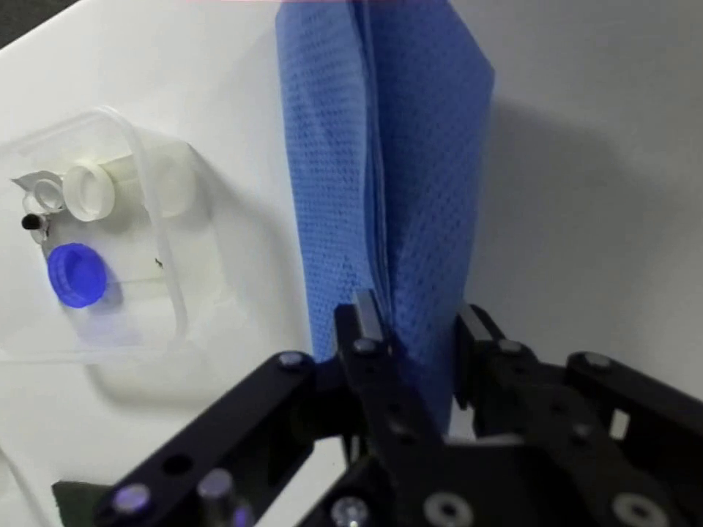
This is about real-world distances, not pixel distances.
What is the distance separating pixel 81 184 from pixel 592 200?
24.7cm

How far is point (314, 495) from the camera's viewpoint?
0.29 m

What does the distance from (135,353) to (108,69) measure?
16.1 cm

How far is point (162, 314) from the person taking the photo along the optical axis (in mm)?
298

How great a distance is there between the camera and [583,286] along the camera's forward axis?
214 mm

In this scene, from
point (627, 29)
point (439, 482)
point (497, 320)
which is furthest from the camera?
point (497, 320)

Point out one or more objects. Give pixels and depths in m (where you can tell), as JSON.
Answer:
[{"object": "paper", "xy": [330, 183]}, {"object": "blue cap", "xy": [78, 276], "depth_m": 0.297}, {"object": "bowl", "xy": [0, 293], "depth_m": 0.350}]

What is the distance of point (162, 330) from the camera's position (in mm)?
302

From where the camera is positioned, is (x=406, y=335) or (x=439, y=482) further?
(x=406, y=335)

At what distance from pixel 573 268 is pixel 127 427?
28.5 cm

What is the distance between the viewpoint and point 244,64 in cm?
24.1

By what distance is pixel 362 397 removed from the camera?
0.340 feet

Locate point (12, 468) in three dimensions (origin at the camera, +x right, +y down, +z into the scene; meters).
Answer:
(-0.279, 0.170, 0.424)

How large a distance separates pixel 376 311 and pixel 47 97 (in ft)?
0.80

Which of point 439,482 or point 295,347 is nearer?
point 439,482

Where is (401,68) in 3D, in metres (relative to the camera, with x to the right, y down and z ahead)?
(0.013, -0.051, 0.142)

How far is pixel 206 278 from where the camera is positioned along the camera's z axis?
11.03 inches

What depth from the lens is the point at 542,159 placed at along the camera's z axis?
0.21 metres
